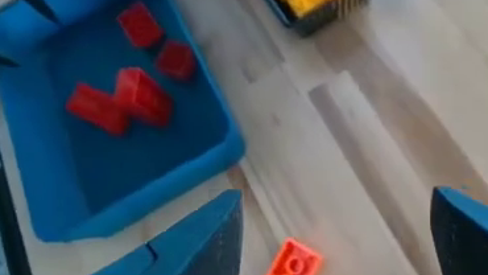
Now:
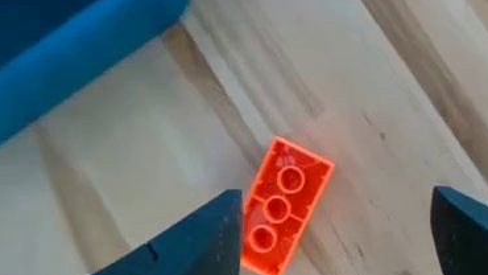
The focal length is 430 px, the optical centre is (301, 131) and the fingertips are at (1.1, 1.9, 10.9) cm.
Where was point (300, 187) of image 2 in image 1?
[300, 270]
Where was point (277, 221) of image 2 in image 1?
out of view
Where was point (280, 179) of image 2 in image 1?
[288, 265]
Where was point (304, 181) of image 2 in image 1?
[303, 267]
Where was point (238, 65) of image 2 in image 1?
[270, 192]
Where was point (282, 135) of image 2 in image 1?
[292, 237]
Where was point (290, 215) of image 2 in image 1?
out of view
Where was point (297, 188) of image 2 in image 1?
[298, 271]
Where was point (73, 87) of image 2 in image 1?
[170, 198]
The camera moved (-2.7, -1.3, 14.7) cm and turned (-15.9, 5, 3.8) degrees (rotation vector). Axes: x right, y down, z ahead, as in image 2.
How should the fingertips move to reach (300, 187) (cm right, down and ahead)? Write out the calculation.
In image 1: (300, 270)
Lens distortion: small
Corrected for the turn = (300, 270) rotated by (15.9, -5, -3.8) degrees = (268, 147)
Shift in y = 147 − 187 = -40 px
Pixels from centre = 147 − 131 = 16 px
Depth = (focal length × move down − pixels from centre × move ahead) ÷ shift = (430 × (-1.3) − 16 × 14.7) ÷ (-40) = (-559 − 235.2) ÷ (-40) = -794.2 ÷ (-40) = 19.9 cm
Right of the camera = (x − centre x) × depth ÷ focal length = (300 − 301) × 19.9 ÷ 430 = 0.0 cm
Down from the camera = (y − centre y) × depth ÷ focal length = (187 − 131) × 19.9 ÷ 430 = 2.6 cm
Offset = (right, down, depth) − fingertips = (0.0, 2.6, 19.9) − (1.1, 1.9, 10.9) = (-1.1, 0.7, 9.0) cm
Between the fingers? no
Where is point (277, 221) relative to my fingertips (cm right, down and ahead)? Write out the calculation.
In image 1: out of view, so can't triangulate
Depth ≈ 20.8 cm
Right of the camera = (x − centre x) × depth ÷ focal length = (277 − 301) × 20.8 ÷ 430 = -1.2 cm
Down from the camera = (y − centre y) × depth ÷ focal length = (221 − 131) × 20.8 ÷ 430 = 4.4 cm
Offset = (right, down, depth) − fingertips = (-1.2, 4.4, 20.8) − (1.1, 1.9, 10.9) = (-2.3, 2.5, 9.9) cm
Between the fingers? no
